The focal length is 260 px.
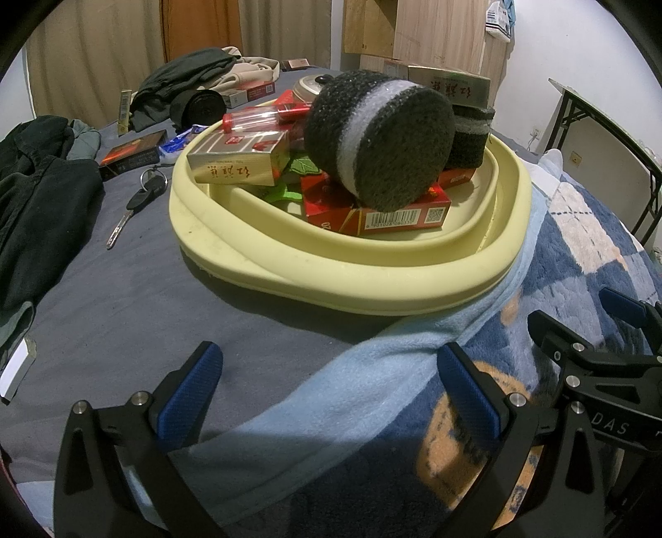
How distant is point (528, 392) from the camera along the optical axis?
0.081 metres

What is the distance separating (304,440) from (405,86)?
0.425 ft

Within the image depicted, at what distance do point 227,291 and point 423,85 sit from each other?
14.1 centimetres

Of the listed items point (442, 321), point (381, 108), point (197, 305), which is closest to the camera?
point (381, 108)

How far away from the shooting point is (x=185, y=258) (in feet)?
0.437

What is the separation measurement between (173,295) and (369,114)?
4.90 inches

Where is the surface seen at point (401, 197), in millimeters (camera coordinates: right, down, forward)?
(33, -33, 106)

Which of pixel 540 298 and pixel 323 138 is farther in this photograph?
pixel 540 298

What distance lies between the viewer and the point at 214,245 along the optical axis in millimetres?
99

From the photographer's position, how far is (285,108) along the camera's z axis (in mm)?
129

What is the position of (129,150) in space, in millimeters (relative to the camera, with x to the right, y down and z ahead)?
(-235, -145, 207)

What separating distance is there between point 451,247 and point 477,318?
0.035 meters

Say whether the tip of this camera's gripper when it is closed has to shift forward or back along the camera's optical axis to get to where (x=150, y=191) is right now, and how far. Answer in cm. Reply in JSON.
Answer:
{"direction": "forward", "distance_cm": 3.9}

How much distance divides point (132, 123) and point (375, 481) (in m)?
0.535

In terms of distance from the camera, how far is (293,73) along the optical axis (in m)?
0.435

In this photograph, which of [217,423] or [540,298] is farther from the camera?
[540,298]

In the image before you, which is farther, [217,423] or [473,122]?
[473,122]

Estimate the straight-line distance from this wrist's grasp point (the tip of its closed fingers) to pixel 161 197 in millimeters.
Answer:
175

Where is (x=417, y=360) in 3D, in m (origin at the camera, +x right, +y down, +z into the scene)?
(0.035, 0.035, 0.091)

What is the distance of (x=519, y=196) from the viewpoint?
4.71 inches

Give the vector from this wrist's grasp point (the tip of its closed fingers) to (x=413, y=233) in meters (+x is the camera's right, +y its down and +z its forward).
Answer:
(0.049, -0.056, 0.007)

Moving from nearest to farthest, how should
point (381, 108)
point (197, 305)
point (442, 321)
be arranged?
point (381, 108) → point (442, 321) → point (197, 305)

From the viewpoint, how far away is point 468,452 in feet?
0.226

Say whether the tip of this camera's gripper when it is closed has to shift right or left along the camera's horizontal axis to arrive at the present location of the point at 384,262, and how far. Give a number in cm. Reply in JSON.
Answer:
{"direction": "right", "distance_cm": 2.4}

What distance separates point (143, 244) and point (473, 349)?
0.668 feet

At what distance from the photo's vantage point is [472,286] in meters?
0.084

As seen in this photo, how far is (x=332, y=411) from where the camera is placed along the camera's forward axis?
3.06 inches
